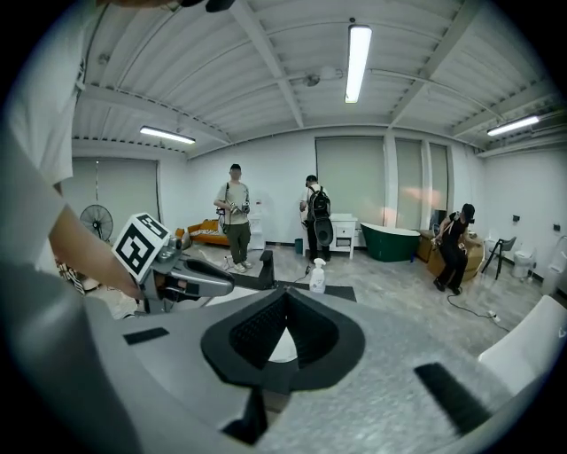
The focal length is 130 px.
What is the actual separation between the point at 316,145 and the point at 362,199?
159.9 cm

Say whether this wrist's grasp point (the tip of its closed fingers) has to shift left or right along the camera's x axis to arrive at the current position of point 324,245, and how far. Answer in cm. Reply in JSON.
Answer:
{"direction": "right", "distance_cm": 63.1}

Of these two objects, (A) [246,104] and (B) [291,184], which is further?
(B) [291,184]

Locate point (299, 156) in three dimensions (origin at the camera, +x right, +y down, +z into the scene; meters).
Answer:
(0.302, -1.512, 2.897)

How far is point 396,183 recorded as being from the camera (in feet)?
7.60

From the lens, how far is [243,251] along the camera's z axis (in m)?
2.12

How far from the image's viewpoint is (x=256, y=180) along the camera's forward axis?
3.24 metres

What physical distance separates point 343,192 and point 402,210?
1.46m

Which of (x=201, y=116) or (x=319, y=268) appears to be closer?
(x=319, y=268)

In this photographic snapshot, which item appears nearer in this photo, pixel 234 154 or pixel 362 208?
pixel 362 208

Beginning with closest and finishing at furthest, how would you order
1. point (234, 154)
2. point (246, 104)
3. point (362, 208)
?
point (246, 104) < point (362, 208) < point (234, 154)

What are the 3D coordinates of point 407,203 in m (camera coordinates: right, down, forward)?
(2.742, -0.419, 2.399)

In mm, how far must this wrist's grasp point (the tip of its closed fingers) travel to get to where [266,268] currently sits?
510

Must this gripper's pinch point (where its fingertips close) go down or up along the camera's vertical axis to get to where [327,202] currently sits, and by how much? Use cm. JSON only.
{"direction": "up", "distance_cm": 36.7}

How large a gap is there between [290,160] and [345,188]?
140.6 cm

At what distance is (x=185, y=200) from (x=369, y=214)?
5.38m

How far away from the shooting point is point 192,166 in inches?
149.26

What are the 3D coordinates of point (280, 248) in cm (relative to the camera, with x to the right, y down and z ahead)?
(-13.0, 63.0, 311.5)

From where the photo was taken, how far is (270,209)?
10.682 ft

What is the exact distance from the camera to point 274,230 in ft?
10.88

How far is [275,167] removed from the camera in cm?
307.7

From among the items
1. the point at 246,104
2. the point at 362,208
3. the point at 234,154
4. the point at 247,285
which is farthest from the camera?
the point at 234,154

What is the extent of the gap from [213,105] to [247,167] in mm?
1668

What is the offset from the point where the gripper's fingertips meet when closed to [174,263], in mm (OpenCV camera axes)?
(-166, 12, 62)

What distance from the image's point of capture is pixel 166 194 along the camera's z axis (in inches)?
124.68

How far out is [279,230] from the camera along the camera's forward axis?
10.762 ft

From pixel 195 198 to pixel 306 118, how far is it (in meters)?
4.06
